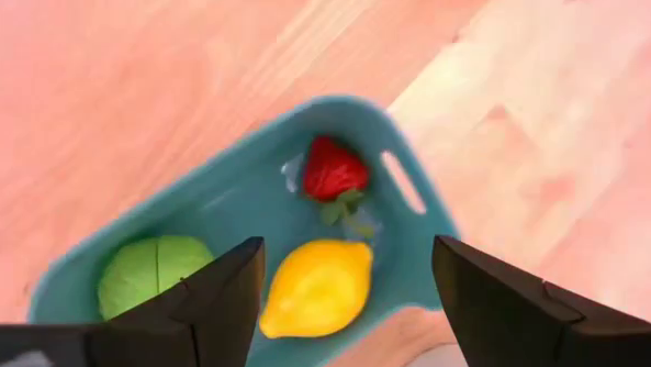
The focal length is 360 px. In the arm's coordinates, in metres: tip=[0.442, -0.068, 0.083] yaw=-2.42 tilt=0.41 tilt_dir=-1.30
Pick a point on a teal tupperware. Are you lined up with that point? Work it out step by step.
Teal tupperware: pixel (237, 199)
Going straight down, the gripper lands at: (304, 226)
Error right in the picture ≈ -0.036 m
Error up in the picture ≈ 0.014 m
Picture right, in the arm's axes = (cos(yaw), sin(yaw)) = (cos(-2.42), sin(-2.42)) = (-0.751, -0.661)
Picture up, in the arm's axes = (-sin(yaw), cos(yaw)) = (0.661, -0.751)
Move = error right × picture right + error up × picture up = -0.036 × (-0.751, -0.661) + 0.014 × (0.661, -0.751) = (0.036, 0.013) m
Target = tip + move = (0.442, -0.068) + (0.036, 0.013) = (0.478, -0.055) m
Distance to move = √(0.036² + 0.013²) = 0.038 m
Lined up (within 0.02 m)? 0.038 ≥ 0.02, so no
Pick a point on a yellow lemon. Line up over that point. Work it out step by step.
Yellow lemon: pixel (320, 288)
Going straight down, the gripper lands at: (304, 226)
Error right in the picture ≈ 0.001 m
Error up in the picture ≈ -0.025 m
Picture right, in the arm's axes = (cos(yaw), sin(yaw)) = (cos(-2.42), sin(-2.42)) = (-0.751, -0.661)
Picture up, in the arm's axes = (-sin(yaw), cos(yaw)) = (0.661, -0.751)
Move = error right × picture right + error up × picture up = 0.001 × (-0.751, -0.661) + (-0.025) × (0.661, -0.751) = (-0.017, 0.018) m
Target = tip + move = (0.442, -0.068) + (-0.017, 0.018) = (0.425, -0.050) m
Distance to move = √((-0.017)² + 0.018²) = 0.025 m
Lined up already (within 0.02 m)? 0.025 ≥ 0.02, so no
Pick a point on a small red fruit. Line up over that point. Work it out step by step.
Small red fruit: pixel (337, 175)
Going straight down, the gripper lands at: (304, 226)
Error right in the picture ≈ 0.011 m
Error up in the picture ≈ 0.026 m
Picture right, in the arm's axes = (cos(yaw), sin(yaw)) = (cos(-2.42), sin(-2.42)) = (-0.751, -0.661)
Picture up, in the arm's axes = (-sin(yaw), cos(yaw)) = (0.661, -0.751)
Move = error right × picture right + error up × picture up = 0.011 × (-0.751, -0.661) + 0.026 × (0.661, -0.751) = (0.009, -0.027) m
Target = tip + move = (0.442, -0.068) + (0.009, -0.027) = (0.451, -0.095) m
Distance to move = √(0.009² + (-0.027)²) = 0.028 m
Lined up already (within 0.02 m)? 0.028 ≥ 0.02, so no
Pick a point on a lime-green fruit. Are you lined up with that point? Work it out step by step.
Lime-green fruit: pixel (154, 260)
Going straight down, the gripper lands at: (304, 226)
Error right in the picture ≈ -0.069 m
Error up in the picture ≈ -0.011 m
Picture right, in the arm's axes = (cos(yaw), sin(yaw)) = (cos(-2.42), sin(-2.42)) = (-0.751, -0.661)
Picture up, in the arm's axes = (-sin(yaw), cos(yaw)) = (0.661, -0.751)
Move = error right × picture right + error up × picture up = -0.069 × (-0.751, -0.661) + (-0.011) × (0.661, -0.751) = (0.045, 0.054) m
Target = tip + move = (0.442, -0.068) + (0.045, 0.054) = (0.487, -0.014) m
Distance to move = √(0.045² + 0.054²) = 0.070 m
Lined up (within 0.02 m)? 0.070 ≥ 0.02, so no
